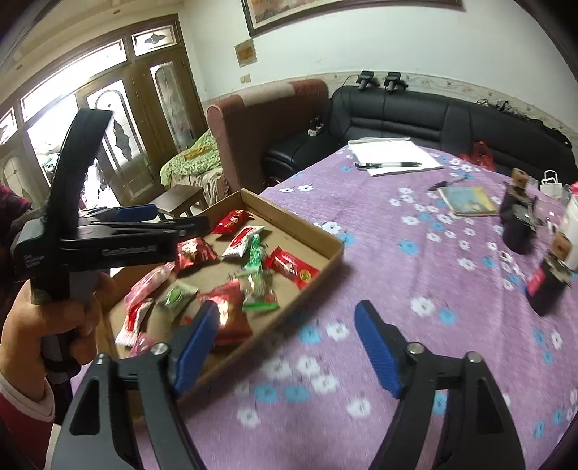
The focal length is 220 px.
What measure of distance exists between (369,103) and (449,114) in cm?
51.5

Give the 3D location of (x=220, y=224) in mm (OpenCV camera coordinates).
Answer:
(-99, -27, 316)

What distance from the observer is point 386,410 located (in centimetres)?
13.2

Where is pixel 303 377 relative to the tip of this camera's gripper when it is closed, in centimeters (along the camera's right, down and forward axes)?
(1.3, 8.3, 4.3)

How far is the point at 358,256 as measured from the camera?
0.865ft

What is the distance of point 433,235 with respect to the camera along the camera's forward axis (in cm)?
26.3

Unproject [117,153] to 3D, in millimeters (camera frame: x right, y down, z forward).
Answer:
(-2161, -1136, 2037)

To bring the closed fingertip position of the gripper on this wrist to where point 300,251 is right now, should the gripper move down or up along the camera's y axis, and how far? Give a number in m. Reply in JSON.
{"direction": "up", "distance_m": 0.026}

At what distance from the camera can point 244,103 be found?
106.4cm

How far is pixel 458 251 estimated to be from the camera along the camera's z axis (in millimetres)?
232

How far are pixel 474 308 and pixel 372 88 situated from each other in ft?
4.977

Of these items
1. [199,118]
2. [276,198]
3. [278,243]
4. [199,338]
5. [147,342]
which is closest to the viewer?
[199,338]

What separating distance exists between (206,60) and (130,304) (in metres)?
3.212

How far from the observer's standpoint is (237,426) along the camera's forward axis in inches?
5.56

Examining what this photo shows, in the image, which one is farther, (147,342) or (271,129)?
(271,129)

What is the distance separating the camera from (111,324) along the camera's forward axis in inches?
8.91

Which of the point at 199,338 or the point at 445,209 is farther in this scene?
the point at 445,209

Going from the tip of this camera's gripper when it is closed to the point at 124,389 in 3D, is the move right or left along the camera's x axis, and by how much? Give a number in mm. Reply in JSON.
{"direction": "left", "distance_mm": 68}

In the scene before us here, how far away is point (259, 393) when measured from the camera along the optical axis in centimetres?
16.6

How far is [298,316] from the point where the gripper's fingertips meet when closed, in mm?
99

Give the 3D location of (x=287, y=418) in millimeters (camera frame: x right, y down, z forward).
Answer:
(0, 148, 144)

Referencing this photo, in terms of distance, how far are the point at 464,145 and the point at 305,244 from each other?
47.77 inches

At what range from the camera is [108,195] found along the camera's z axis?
296.8 centimetres

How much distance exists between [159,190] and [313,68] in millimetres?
2448

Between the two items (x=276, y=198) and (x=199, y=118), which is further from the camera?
(x=199, y=118)

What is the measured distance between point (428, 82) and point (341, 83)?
0.693m

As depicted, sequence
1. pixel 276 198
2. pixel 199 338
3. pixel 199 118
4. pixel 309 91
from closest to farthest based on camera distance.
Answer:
1. pixel 199 338
2. pixel 276 198
3. pixel 309 91
4. pixel 199 118
